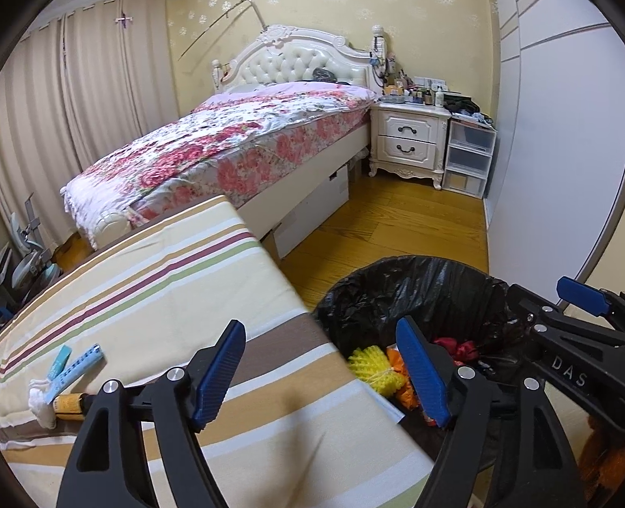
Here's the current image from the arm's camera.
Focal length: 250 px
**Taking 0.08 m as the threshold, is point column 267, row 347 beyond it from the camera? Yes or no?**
yes

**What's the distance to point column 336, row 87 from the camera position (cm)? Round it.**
136 cm

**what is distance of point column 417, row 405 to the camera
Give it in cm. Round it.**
24 cm

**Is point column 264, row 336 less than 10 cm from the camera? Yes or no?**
no

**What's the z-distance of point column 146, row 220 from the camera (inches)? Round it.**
18 in

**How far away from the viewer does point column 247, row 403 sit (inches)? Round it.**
5 in

